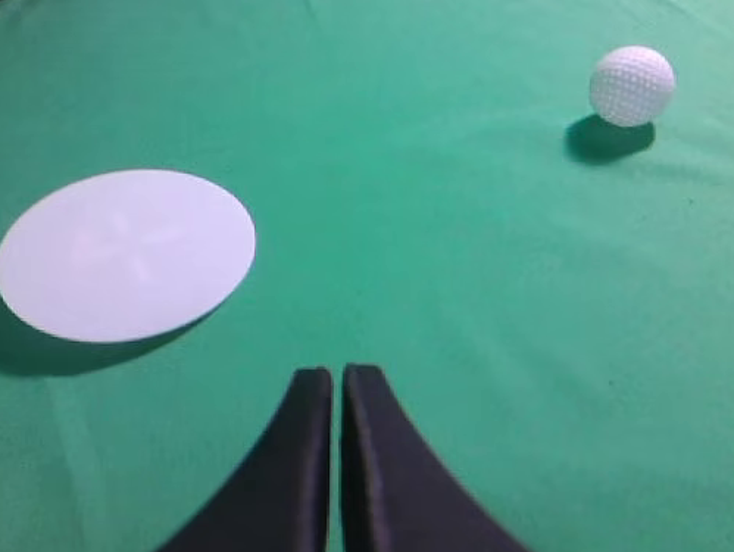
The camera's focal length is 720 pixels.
Of the spot at pixel (549, 128) and the spot at pixel (549, 451), which sits deeper in the scene? Reply in plain English.
I'd go with the spot at pixel (549, 128).
closest to cam between the spot at pixel (659, 133) and the spot at pixel (519, 243)? Reply in plain English.
The spot at pixel (519, 243) is closer.
If you measured straight from the spot at pixel (166, 267) to the spot at pixel (549, 128) with a ruler, what would you get? Reply in plain English.
About 21.3 cm.
Given the spot at pixel (597, 231) and the spot at pixel (87, 407), return the one closer to the camera. Reply in plain English.
The spot at pixel (87, 407) is the nearer one.
distance camera the spot at pixel (166, 267)
Reply in plain English.
Looks like 32.9 cm.
What is the true 3D distance from the spot at pixel (659, 133) to the spot at pixel (549, 451)? Reply in plain English.
Roughly 20.3 cm.
dist the spot at pixel (87, 407) to the spot at pixel (597, 231)? Reply in plain English.
It's about 22.9 cm.
